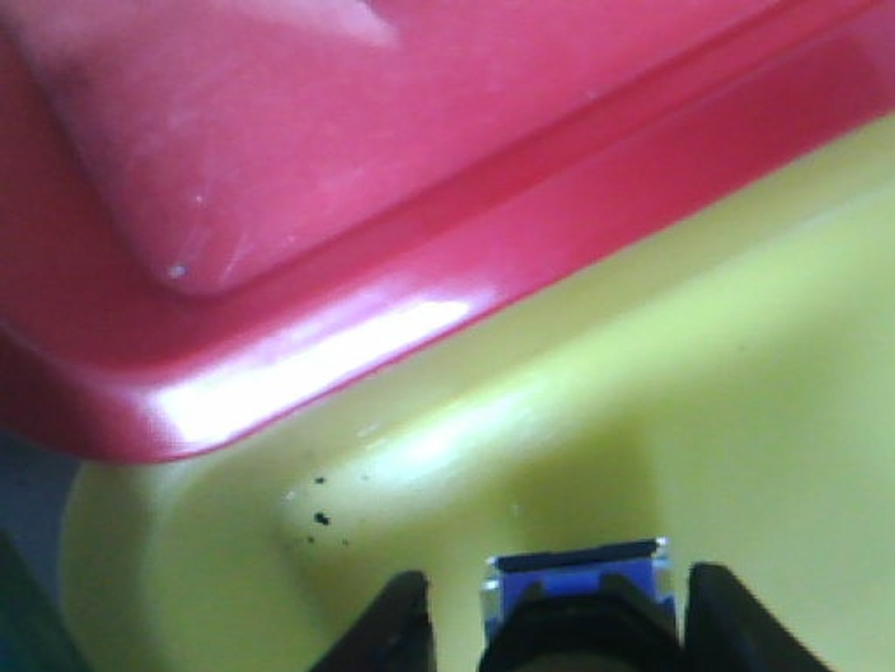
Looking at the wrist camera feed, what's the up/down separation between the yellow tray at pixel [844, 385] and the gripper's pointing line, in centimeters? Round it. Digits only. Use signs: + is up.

2

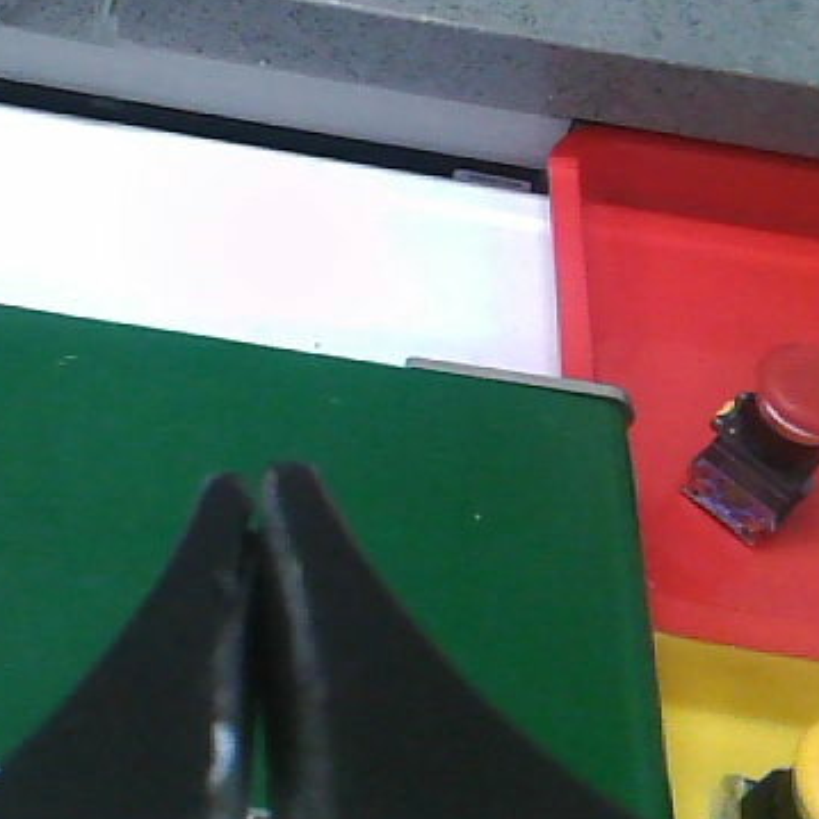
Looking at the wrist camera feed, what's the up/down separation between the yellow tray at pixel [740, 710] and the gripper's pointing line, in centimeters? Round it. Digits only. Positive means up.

-21

